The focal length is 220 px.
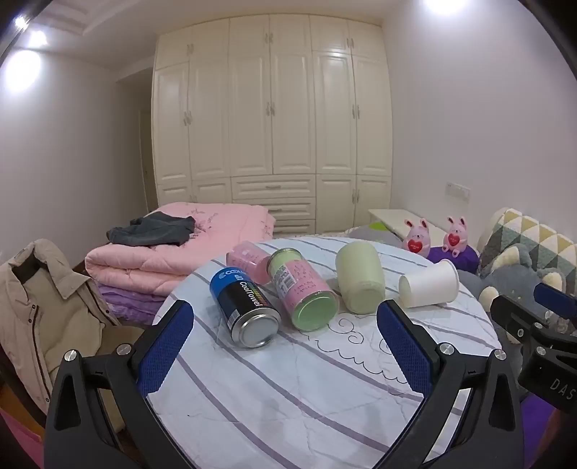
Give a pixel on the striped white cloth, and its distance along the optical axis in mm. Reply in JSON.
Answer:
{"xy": [289, 390], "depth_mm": 188}

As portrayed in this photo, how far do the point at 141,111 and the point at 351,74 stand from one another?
3.215 meters

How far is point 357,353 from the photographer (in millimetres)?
231

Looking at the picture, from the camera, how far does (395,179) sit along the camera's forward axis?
1.924m

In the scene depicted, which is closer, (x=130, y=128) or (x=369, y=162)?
(x=369, y=162)

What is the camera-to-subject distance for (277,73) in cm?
161.6

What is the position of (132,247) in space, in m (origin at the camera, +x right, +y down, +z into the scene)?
(-0.696, 0.046, 0.856)

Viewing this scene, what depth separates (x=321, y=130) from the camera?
6.018 ft

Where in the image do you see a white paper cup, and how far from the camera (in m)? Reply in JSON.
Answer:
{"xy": [429, 285], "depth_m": 0.271}

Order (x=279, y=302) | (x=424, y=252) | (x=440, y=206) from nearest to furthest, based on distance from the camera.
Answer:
(x=279, y=302) → (x=424, y=252) → (x=440, y=206)

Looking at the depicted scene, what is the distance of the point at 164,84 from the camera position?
1.571 meters

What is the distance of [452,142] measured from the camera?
1.041 m

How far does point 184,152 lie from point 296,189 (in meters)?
1.127

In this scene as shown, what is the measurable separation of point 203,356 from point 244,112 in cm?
199.2

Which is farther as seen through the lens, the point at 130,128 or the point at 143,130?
the point at 143,130

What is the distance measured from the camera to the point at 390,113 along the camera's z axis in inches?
69.50

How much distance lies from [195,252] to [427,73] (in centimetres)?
195.7

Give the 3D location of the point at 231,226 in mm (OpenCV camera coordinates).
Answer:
(-291, -63, 1214)

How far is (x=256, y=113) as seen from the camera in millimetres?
1756
